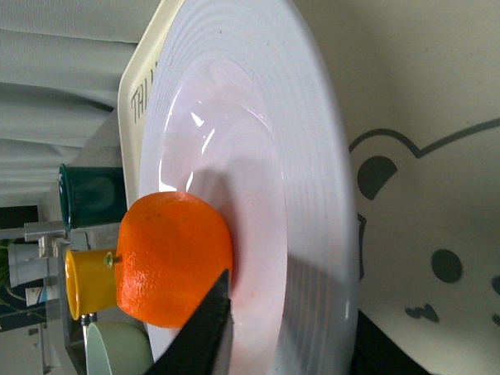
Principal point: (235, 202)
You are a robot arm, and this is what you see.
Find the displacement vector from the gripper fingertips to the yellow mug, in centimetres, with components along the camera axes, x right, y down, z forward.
(-16.0, 6.0, 24.4)

